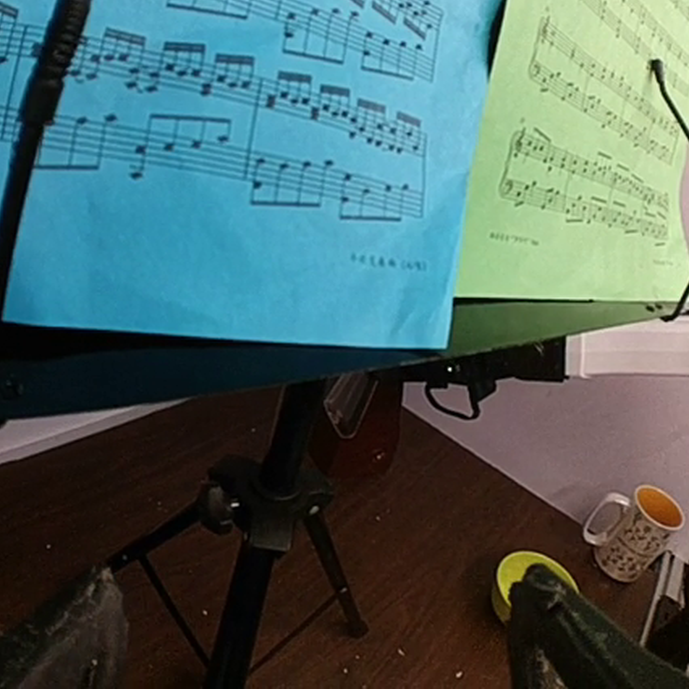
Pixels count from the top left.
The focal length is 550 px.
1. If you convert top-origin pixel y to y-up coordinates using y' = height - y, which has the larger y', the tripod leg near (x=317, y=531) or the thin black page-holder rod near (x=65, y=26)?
The thin black page-holder rod
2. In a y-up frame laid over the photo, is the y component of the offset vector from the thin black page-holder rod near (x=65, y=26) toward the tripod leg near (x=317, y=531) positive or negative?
Negative
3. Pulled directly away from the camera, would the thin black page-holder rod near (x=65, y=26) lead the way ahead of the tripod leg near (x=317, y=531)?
No
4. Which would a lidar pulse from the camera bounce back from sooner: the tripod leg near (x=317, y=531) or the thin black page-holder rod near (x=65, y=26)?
The thin black page-holder rod
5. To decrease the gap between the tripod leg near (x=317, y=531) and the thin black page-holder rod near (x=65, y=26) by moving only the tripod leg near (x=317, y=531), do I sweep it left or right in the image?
Left
